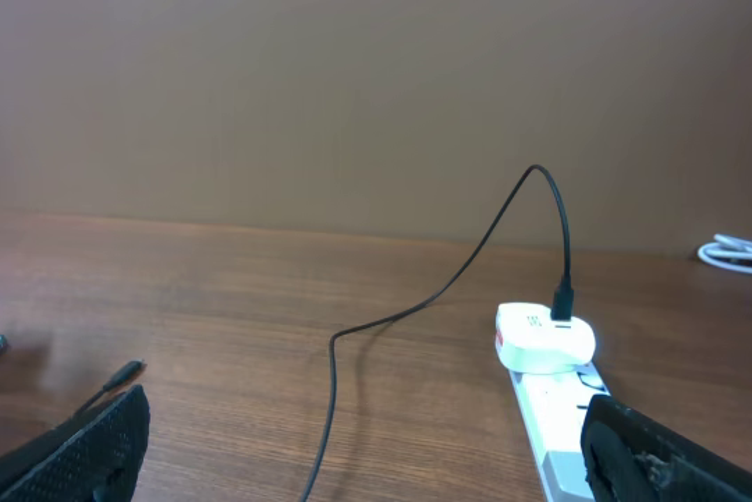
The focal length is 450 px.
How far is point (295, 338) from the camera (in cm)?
42.3
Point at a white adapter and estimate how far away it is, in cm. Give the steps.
Pixel: (545, 346)
Endpoints: (520, 408), (604, 388)
Size in the image = √((604 − 520)² + (408 − 388)²) = 86 px
Real size ≈ 6.5 cm
Depth = focal length × real size / size in the image = 450 × 6.5 / 86 = 34.0 cm
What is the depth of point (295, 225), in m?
0.660
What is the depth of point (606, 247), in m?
0.597
